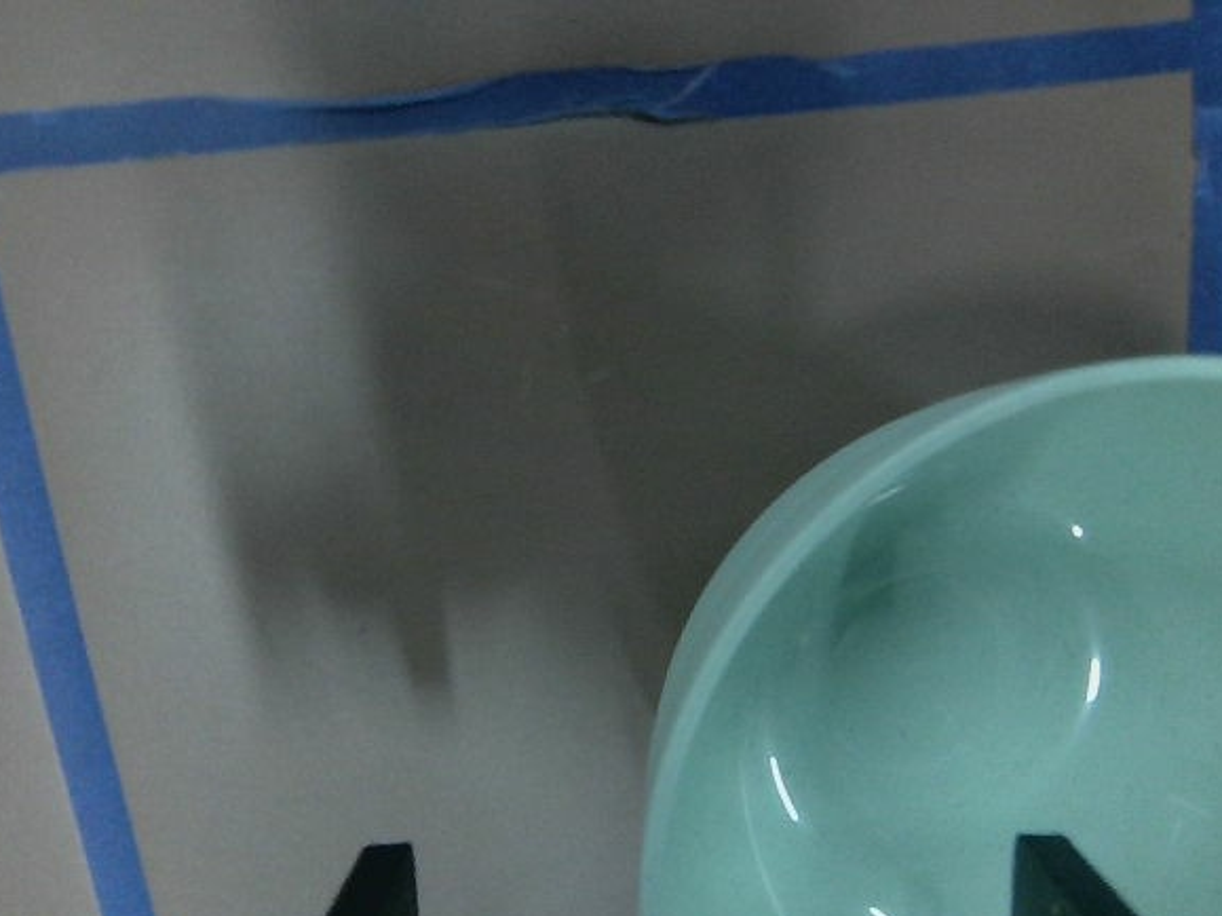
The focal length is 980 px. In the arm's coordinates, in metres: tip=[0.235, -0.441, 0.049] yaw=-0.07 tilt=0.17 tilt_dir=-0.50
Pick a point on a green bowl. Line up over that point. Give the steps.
Green bowl: at (1014, 621)
Where the gripper would land: (691, 820)
Error right in the picture ~ 0.072 m
Error up in the picture ~ 0.025 m
Picture right, in the arm's axes = (cos(yaw), sin(yaw)) = (cos(-0.07), sin(-0.07)) = (0.998, -0.070)
Picture up, in the arm's axes = (-sin(yaw), cos(yaw)) = (0.070, 0.998)
Move = error right * picture right + error up * picture up = 0.072 * (0.998, -0.070) + 0.025 * (0.070, 0.998) = (0.074, 0.020) m
Goal = tip + move = (0.235, -0.441) + (0.074, 0.020) = (0.309, -0.421) m
Length of the move = sqrt(0.074**2 + 0.020**2) = 0.077 m
Lined up to begin with (within 0.02 m)? 0.077 >= 0.02, so no
